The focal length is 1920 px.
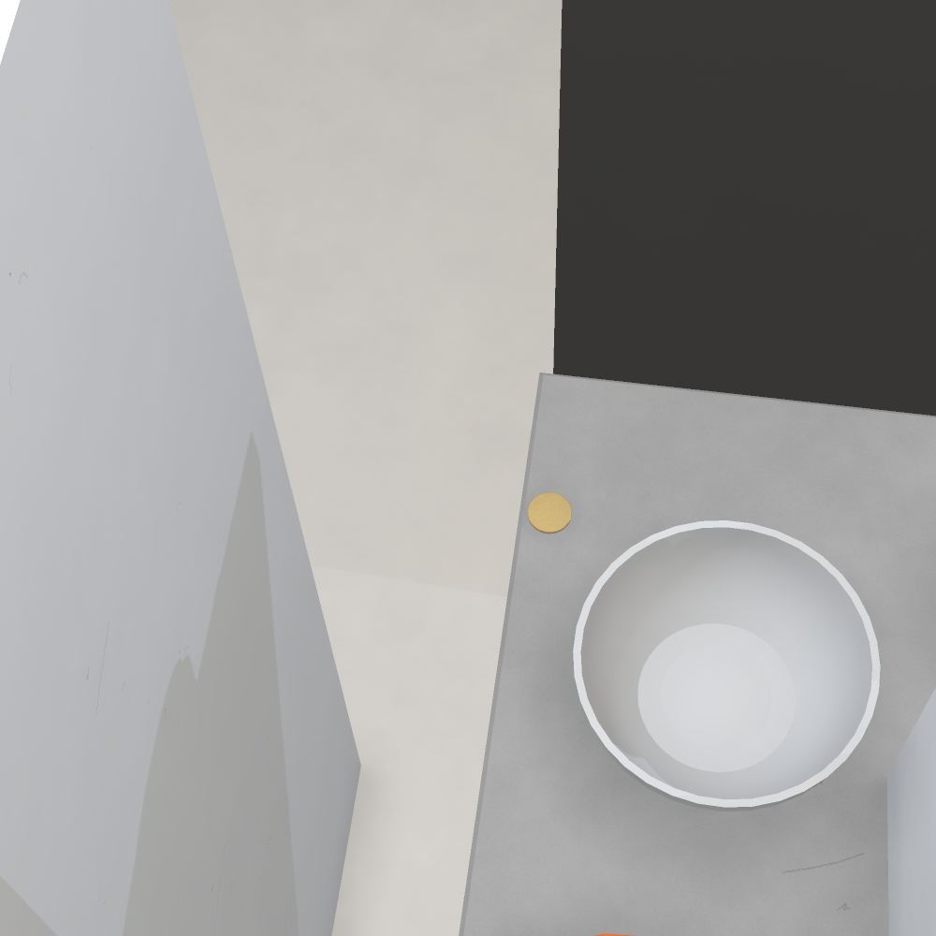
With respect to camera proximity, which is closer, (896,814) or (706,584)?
(896,814)

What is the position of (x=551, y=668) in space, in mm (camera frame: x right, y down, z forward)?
(34, 82, 786)

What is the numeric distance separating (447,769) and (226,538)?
61.3cm

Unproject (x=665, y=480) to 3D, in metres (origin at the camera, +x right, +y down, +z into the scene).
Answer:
(0.085, 0.005, 0.823)

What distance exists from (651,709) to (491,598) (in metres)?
0.735

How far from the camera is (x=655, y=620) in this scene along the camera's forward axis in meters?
0.782

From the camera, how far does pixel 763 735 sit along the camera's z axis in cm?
76.6

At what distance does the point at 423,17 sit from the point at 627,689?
112.0 cm

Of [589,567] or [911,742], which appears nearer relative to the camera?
[911,742]

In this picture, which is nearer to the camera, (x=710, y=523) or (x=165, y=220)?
(x=165, y=220)

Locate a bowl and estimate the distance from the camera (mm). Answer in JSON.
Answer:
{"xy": [725, 665], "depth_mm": 780}

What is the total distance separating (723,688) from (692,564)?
52 millimetres

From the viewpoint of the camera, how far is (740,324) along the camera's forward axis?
3.587ft

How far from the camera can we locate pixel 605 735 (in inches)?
28.47

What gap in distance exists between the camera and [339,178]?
1.689 m

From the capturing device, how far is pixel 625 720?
2.505 ft

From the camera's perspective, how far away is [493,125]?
1709 mm

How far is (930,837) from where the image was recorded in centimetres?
66.2
